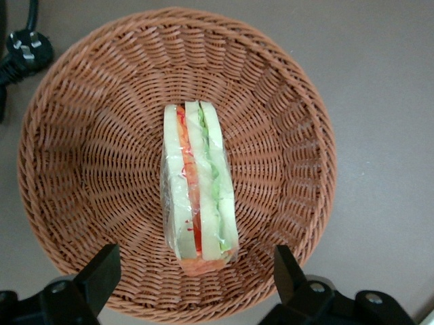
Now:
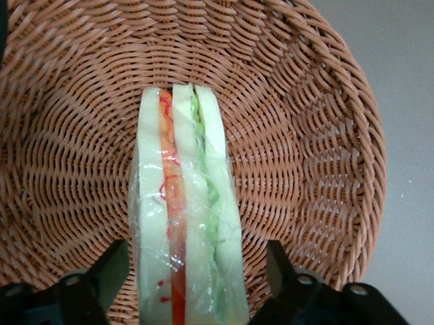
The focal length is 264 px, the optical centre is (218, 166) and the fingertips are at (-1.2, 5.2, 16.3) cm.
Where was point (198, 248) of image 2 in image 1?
[207, 203]
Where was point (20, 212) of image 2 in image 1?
[81, 197]
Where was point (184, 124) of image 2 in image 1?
[194, 129]
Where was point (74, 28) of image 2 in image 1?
[116, 67]
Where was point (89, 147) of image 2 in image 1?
[127, 149]
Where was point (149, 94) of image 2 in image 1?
[169, 110]
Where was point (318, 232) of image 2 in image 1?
[294, 202]
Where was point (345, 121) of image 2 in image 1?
[306, 121]
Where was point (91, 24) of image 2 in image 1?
[127, 63]
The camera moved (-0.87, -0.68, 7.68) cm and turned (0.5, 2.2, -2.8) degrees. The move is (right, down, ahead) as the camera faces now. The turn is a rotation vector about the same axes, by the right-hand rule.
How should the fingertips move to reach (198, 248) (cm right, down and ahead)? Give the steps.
In image 1: (207, 203)
Lens distortion: small
Without the rotation = (207, 203) rotated by (-0.5, -2.2, 2.8) degrees = (195, 205)
Disparity in y = 205 - 248 = -43 px
Pixels from centre = 205 - 166 = 39 px
Depth = (focal length · move down - pixels from centre · move ahead) / disparity = (264 · (-0.68) - 39 · 7.68) / (-43) = (-179.52 - 299.52) / (-43) = -479.04 / (-43) = 11.1 cm
Right of the camera = (x - centre x) · depth / focal length = (198 - 218) · 11.1 / 264 = -0.8 cm
Down from the camera = (y - centre y) · depth / focal length = (248 - 166) · 11.1 / 264 = 3.4 cm
Offset = (right, down, depth) - fingertips = (-0.8, 3.4, 11.1) - (-1.2, 5.2, 16.3) = (0.4, -1.8, -5.2) cm
Is that point where the fingertips would close? no
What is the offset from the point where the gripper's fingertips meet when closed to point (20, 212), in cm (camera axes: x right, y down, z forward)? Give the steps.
In image 1: (81, 197)
Lens distortion: small
Without the rotation = (81, 197) rotated by (-0.5, -2.2, 2.8) degrees = (66, 193)
Disparity in x = 66 - 20 = 46 px
Pixels from centre = 66 - 218 = -152 px
Depth = (focal length · move right - pixels from centre · move ahead) / disparity = (264 · (-0.87) - (-152) · 7.68) / 46 = (-229.68 - (-1167.36)) / 46 = 937.68 / 46 = 20.4 cm
Right of the camera ≈ -15.5 cm
Down from the camera ≈ 3.7 cm
Offset = (right, down, depth) - fingertips = (-15.5, 3.7, 20.4) - (-1.2, 5.2, 16.3) = (-14.3, -1.5, 4.1) cm
Is that point where the fingertips would close? no
